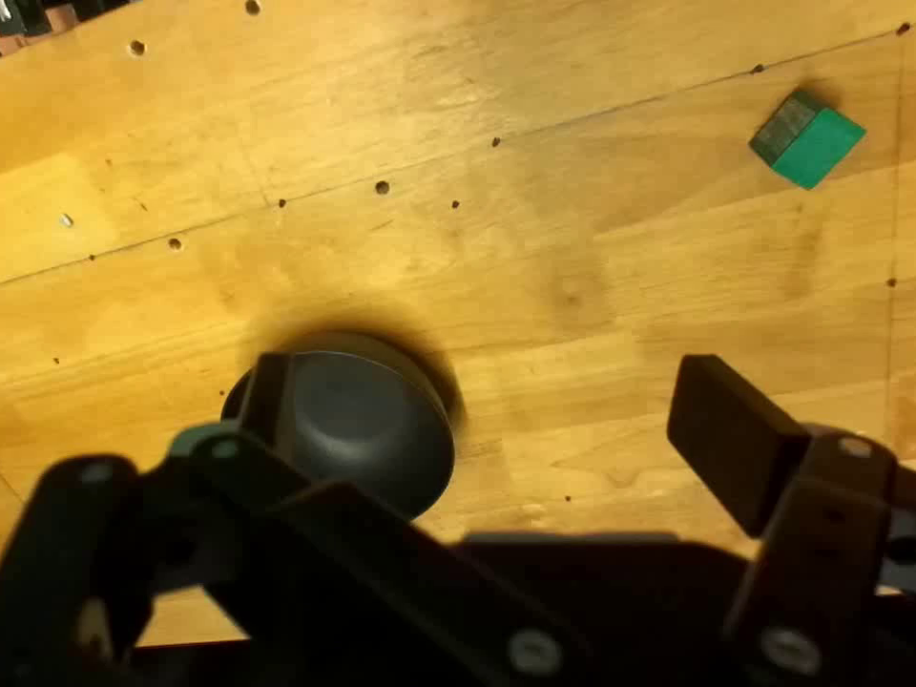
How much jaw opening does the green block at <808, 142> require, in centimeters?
around 4.6 cm

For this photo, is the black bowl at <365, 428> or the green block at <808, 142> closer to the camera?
the green block

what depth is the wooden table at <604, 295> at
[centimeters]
around 48.5 cm

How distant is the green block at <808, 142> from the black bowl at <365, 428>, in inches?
around 14.0 in

